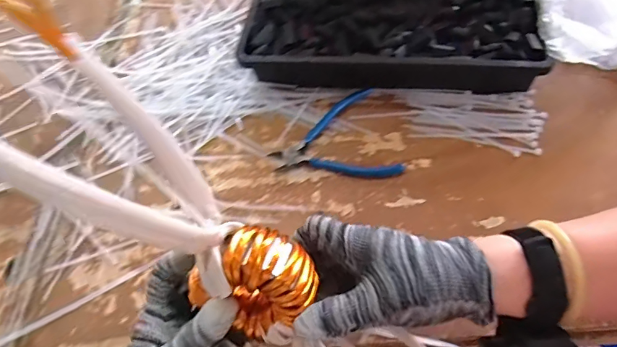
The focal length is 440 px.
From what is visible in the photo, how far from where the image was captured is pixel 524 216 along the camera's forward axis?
438 millimetres

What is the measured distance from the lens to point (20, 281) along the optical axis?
491mm

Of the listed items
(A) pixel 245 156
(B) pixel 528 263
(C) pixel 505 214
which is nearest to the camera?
(B) pixel 528 263

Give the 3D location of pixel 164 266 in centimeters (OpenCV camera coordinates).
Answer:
(-9.8, 6.4, 32.7)

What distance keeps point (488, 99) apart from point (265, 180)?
28.3 cm

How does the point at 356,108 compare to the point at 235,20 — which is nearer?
the point at 356,108

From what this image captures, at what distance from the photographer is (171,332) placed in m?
0.310

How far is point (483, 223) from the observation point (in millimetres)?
440

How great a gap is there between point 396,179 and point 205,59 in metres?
0.311

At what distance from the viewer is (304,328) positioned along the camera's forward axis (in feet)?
0.918

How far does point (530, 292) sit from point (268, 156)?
0.327 meters

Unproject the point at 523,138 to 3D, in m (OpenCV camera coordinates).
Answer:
(0.249, -0.040, 0.476)

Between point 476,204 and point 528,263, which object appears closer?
point 528,263

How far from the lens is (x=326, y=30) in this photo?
55.0 centimetres

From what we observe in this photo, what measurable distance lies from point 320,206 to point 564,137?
11.52 inches

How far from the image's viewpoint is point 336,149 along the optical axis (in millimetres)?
513

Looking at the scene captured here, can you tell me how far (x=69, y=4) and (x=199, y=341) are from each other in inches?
25.26

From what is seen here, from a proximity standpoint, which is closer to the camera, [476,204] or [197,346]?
[197,346]

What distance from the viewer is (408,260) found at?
27.2cm

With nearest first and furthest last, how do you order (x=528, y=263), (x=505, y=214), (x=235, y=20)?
(x=528, y=263)
(x=505, y=214)
(x=235, y=20)

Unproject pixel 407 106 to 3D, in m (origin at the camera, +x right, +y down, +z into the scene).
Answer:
(0.124, -0.084, 0.527)

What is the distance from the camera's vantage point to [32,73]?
2.109ft
